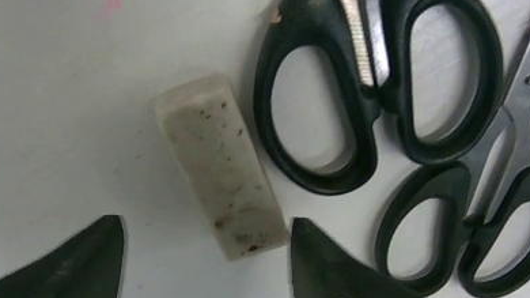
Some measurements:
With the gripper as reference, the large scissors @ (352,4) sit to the right.
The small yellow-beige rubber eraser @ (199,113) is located thirty-three millimetres from the end effector's fingertips.
